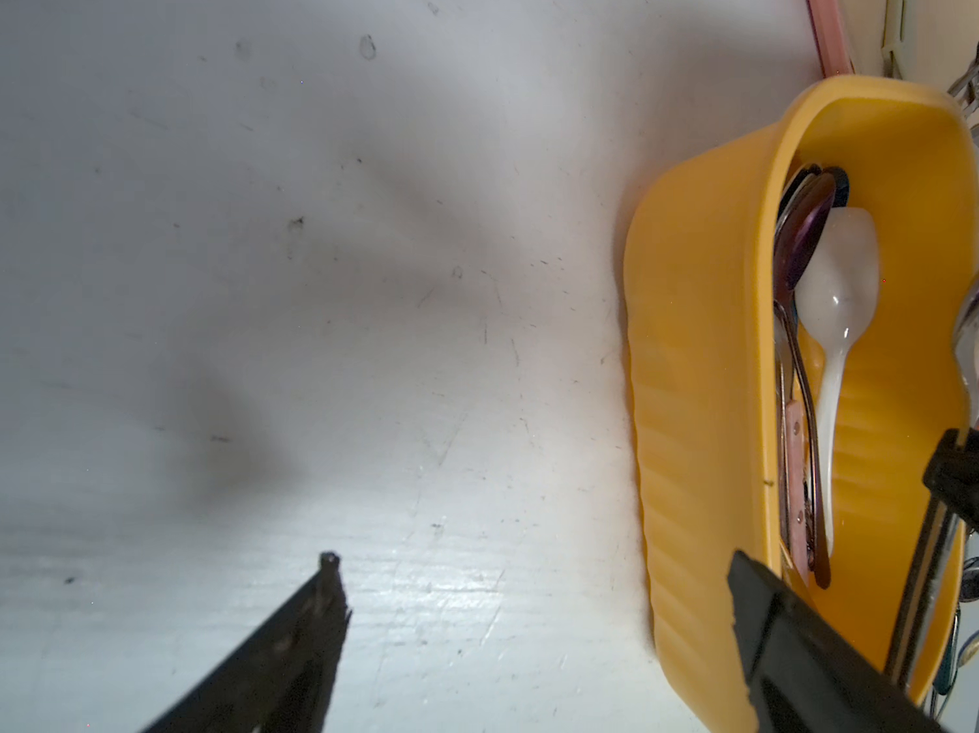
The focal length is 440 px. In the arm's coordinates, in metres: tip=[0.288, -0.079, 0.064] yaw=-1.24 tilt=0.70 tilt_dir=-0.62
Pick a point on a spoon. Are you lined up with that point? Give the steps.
Spoon: at (839, 286)
Going straight down, the gripper lands at: (444, 492)
Offset right in the picture ~ 0.187 m
Offset up in the picture ~ 0.061 m
Picture right, in the arm's axes = (cos(yaw), sin(yaw)) = (cos(-1.24), sin(-1.24)) = (0.325, -0.946)
Picture up, in the arm's axes = (-sin(yaw), cos(yaw)) = (0.946, 0.325)
Move = offset right * picture right + offset up * picture up = 0.187 * (0.325, -0.946) + 0.061 * (0.946, 0.325) = (0.118, -0.157) m
New position = tip + move = (0.288, -0.079) + (0.118, -0.157) = (0.406, -0.236) m
Length of the move = sqrt(0.118**2 + (-0.157)**2) = 0.196 m
Lined up (within 0.02 m)? 0.196 >= 0.02, so no
